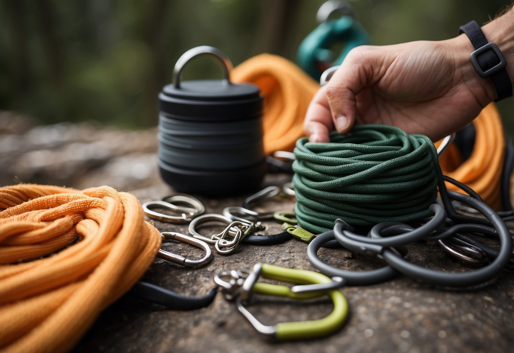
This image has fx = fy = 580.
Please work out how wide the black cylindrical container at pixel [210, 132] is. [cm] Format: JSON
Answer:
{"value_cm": 9.6}
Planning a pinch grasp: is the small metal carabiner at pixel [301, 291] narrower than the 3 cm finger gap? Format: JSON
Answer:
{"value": false}
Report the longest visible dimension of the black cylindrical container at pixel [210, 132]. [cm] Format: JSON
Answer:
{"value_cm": 13.8}
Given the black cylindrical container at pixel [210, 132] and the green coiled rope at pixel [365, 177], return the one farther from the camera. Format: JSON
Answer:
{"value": "black cylindrical container"}
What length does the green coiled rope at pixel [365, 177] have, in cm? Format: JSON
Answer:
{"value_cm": 10.4}
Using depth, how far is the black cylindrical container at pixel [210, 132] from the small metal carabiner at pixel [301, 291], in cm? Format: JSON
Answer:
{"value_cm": 21.4}
